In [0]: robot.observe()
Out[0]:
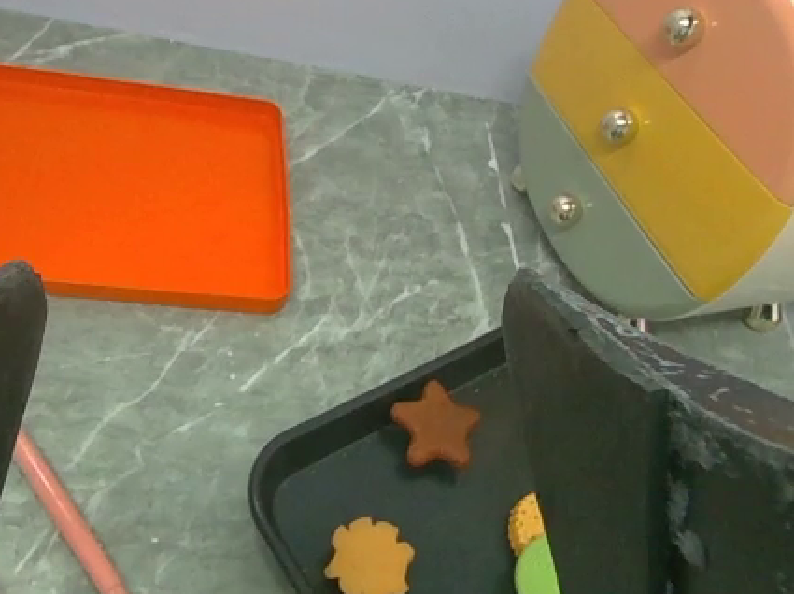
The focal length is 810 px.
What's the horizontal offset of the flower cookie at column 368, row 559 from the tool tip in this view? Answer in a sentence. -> The TCP must translate sideways to align with the flower cookie at column 368, row 559, by 3.9 centimetres to the right.
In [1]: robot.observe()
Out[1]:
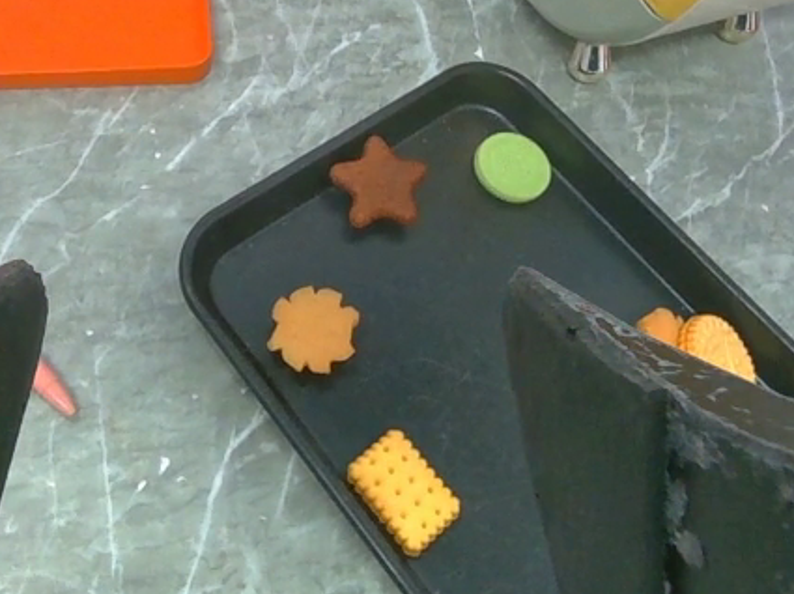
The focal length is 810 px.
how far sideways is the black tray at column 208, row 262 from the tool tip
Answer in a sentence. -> The side-to-side move that centers the gripper on the black tray at column 208, row 262 is 4.3 centimetres to the left.
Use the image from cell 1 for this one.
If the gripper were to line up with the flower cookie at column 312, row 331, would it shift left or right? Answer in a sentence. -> The side of the gripper that the flower cookie at column 312, row 331 is on is the right.
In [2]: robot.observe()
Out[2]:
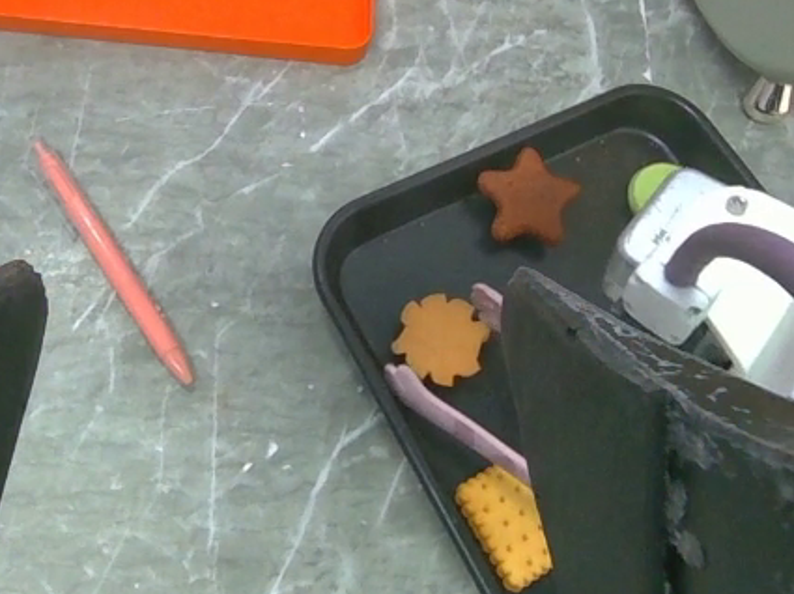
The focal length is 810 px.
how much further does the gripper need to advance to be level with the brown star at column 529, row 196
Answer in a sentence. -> To be level with the brown star at column 529, row 196, the gripper must still advance 17.3 centimetres.
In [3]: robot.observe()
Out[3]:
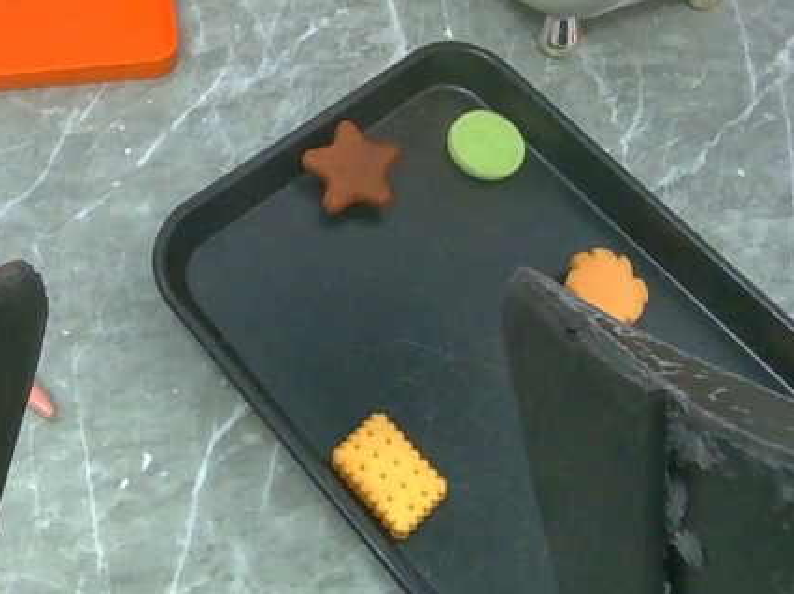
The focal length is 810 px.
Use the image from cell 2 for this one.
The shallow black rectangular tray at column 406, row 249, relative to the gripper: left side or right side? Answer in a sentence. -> The side of the gripper that the shallow black rectangular tray at column 406, row 249 is on is the right.
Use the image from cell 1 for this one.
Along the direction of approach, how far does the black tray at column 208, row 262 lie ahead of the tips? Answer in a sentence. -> The forward offset of the black tray at column 208, row 262 from the gripper's fingertips along the gripper's pointing direction is 14.5 centimetres.
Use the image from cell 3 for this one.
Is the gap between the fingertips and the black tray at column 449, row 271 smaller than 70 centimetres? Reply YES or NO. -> YES
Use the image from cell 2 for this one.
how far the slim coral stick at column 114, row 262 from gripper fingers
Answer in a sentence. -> From the fingertips, the distance to the slim coral stick at column 114, row 262 comes to 24.4 centimetres.
